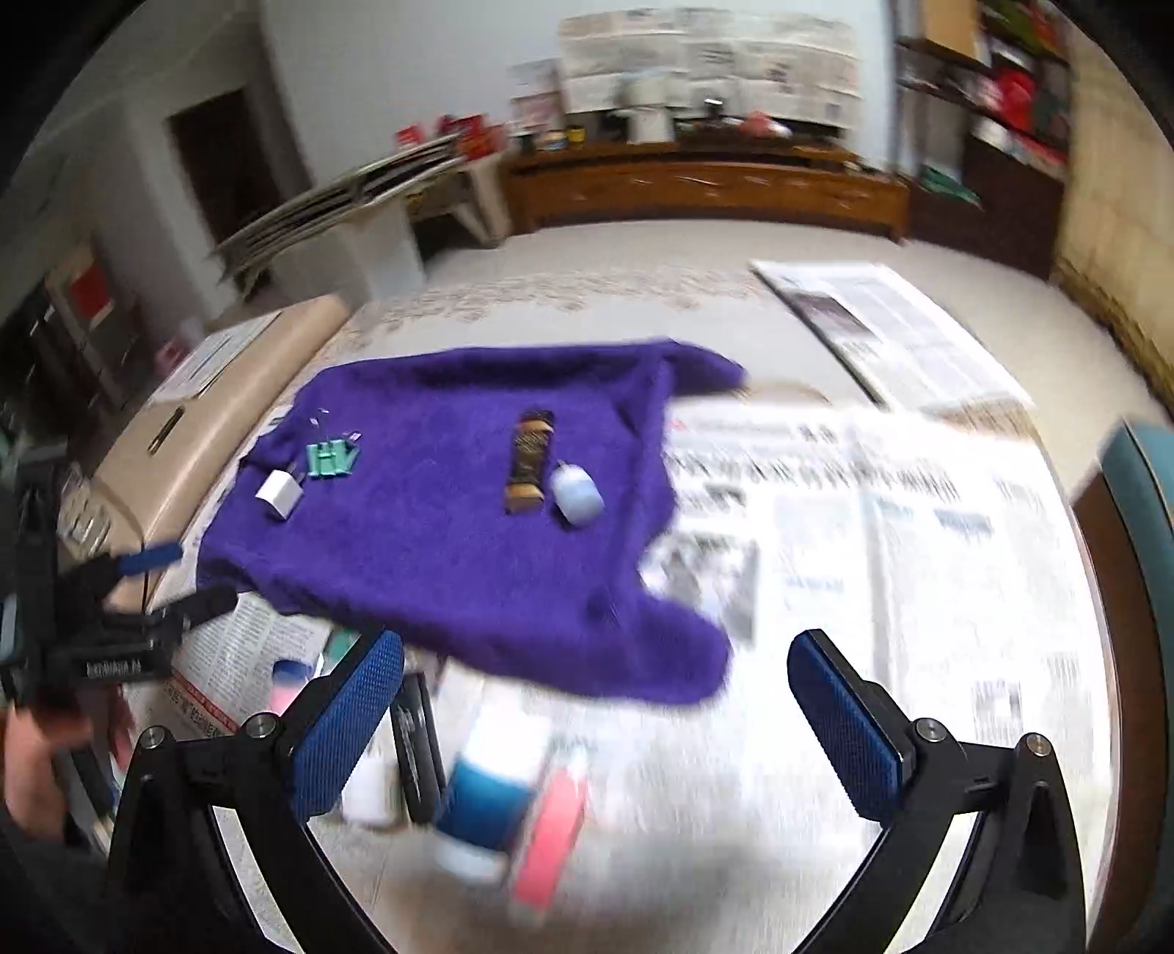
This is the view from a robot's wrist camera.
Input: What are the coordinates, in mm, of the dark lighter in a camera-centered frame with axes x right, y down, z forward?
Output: [-39, -23, 272]
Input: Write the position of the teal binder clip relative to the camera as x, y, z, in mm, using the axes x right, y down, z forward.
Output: [-209, -33, 316]
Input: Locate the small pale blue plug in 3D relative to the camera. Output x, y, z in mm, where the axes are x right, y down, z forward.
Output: [-9, -3, 244]
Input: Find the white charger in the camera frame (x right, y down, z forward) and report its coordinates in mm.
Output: [-242, -4, 283]
